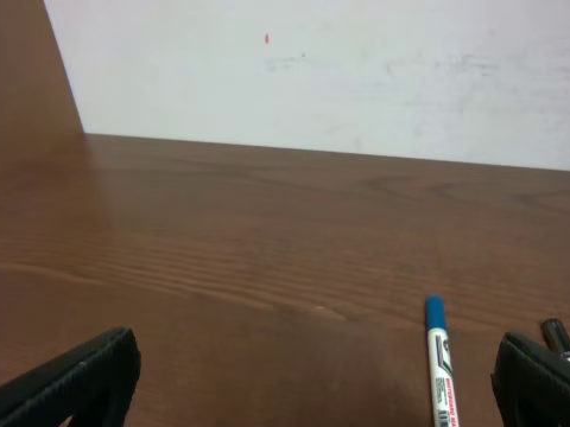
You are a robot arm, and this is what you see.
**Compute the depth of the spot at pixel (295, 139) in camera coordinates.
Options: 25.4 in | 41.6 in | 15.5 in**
25.4 in

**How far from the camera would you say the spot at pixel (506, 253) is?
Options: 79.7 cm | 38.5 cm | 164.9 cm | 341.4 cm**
38.5 cm

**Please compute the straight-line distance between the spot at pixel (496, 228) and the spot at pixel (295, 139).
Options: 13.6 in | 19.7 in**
13.6 in

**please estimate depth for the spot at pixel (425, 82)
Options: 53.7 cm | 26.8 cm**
53.7 cm

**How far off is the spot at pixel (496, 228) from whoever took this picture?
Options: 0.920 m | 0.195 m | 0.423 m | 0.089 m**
0.423 m

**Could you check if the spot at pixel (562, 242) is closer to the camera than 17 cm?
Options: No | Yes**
No

